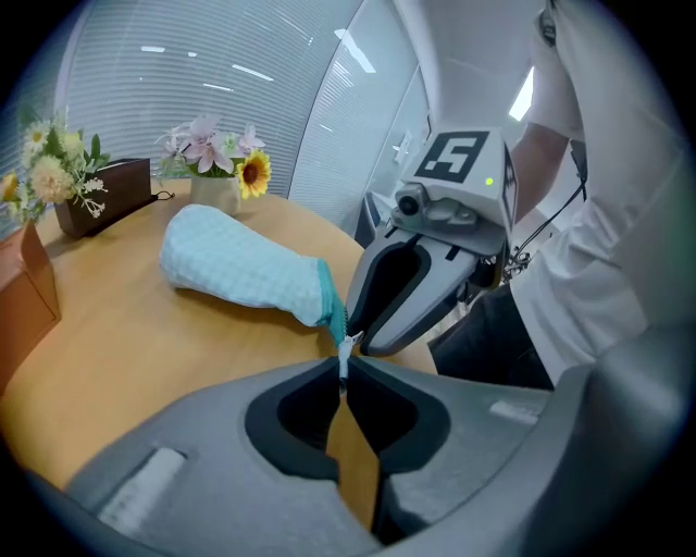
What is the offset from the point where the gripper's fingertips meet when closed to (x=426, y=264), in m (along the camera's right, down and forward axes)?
(0.052, -0.062, 0.004)

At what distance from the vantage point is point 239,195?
26.9 cm

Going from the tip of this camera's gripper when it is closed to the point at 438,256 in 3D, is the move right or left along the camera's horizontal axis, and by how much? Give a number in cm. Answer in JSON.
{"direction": "right", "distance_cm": 6.0}

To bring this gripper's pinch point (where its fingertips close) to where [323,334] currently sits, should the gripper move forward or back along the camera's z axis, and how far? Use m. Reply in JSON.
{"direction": "forward", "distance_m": 0.055}

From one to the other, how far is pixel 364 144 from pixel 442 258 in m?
1.709

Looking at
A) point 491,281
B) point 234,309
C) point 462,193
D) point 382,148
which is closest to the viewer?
point 462,193

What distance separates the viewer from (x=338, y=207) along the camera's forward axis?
161.6cm

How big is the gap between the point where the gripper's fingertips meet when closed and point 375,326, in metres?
0.022

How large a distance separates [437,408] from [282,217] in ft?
1.389

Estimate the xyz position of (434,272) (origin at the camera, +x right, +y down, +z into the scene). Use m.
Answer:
(0.062, -0.003, 0.107)

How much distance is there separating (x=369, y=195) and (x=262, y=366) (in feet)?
3.379

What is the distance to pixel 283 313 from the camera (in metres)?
0.166

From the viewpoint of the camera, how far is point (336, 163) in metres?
1.184

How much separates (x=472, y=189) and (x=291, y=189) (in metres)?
1.158

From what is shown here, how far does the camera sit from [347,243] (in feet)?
1.278

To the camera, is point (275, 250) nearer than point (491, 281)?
No

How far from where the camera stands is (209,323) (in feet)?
0.402

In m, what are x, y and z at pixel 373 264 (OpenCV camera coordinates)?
(0.025, -0.010, 0.146)

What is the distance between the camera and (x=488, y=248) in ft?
0.285

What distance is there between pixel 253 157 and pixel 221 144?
0.062m

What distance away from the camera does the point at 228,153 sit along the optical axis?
0.637 feet

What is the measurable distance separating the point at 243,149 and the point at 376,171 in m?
1.958

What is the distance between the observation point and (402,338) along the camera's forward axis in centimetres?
10.1

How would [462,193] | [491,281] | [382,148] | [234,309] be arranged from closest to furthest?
[462,193] < [491,281] < [234,309] < [382,148]

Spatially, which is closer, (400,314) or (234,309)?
(400,314)

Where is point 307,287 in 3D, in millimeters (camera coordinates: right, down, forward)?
(-43, 13, 180)
